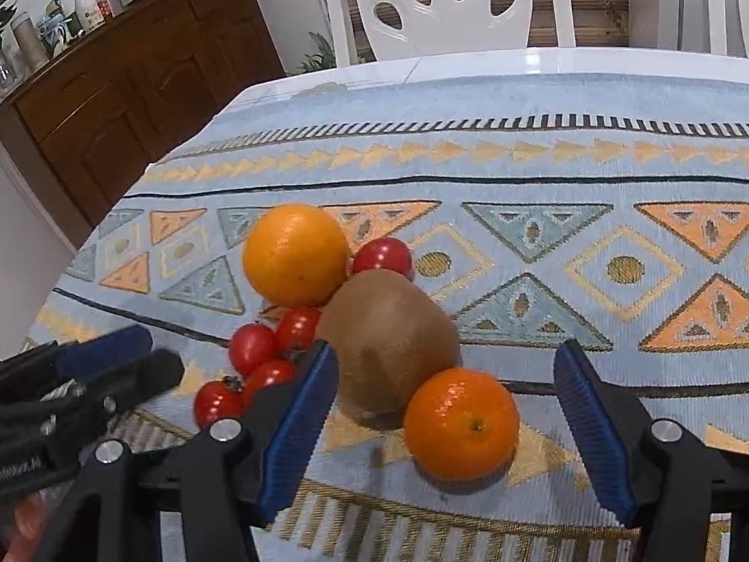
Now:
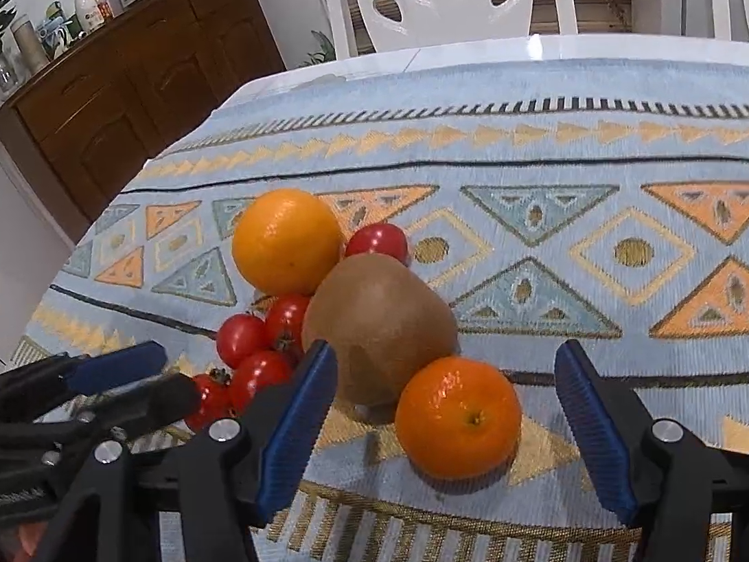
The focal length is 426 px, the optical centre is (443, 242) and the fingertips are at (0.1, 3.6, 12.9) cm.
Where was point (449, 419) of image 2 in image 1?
[454, 426]
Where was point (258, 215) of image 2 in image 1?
[268, 229]
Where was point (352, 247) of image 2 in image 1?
[359, 262]
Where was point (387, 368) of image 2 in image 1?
[395, 379]
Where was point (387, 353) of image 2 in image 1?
[395, 365]
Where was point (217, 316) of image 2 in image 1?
[226, 324]
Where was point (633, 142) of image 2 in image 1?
[627, 161]
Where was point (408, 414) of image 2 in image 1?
[416, 421]
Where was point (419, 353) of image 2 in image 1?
[424, 365]
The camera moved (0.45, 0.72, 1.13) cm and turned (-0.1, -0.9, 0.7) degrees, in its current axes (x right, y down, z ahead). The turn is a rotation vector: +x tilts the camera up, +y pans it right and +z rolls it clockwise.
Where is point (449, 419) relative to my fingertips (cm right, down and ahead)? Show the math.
In image 1: (454, 426)
Lens distortion: small
Corrected for the turn = (454, 426) rotated by (0.1, 0.9, -0.7) degrees = (463, 425)
Disparity in x = 463 − 449 = 14 px
Pixels from centre = 463 − 443 = 20 px
Depth = (focal length × move right − pixels from centre × move ahead) ÷ disparity = (426 × 0.45 − 20 × 1.13) ÷ 14 = (191.7 − 22.6) ÷ 14 = 169.1 ÷ 14 = 12.1 cm
Right of the camera ≈ 0.2 cm
Down from the camera ≈ 5.4 cm
From the fingertips = (right, down, depth) − fingertips = (0.2, 5.4, 12.1) − (0.1, 3.6, 12.9) = (0.1, 1.8, -0.8) cm
If I closed now, would that point be between the fingertips? maybe
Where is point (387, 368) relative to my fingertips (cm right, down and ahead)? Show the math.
In image 1: (395, 379)
Lens distortion: small
Corrected for the turn = (395, 379) rotated by (0.1, 0.9, -0.7) degrees = (403, 378)
Disparity in x = 403 − 387 = 16 px
Pixels from centre = 403 − 443 = -40 px
Depth = (focal length × move right − pixels from centre × move ahead) ÷ disparity = (426 × 0.45 − (-40) × 1.13) ÷ 16 = (191.7 − (-45.2)) ÷ 16 = 236.9 ÷ 16 = 14.8 cm
Right of the camera ≈ -2.0 cm
Down from the camera ≈ 4.6 cm
From the fingertips = (right, down, depth) − fingertips = (-2.0, 4.6, 14.8) − (0.1, 3.6, 12.9) = (-2.1, 1.0, 1.9) cm
If I closed now, would that point be between the fingertips? no
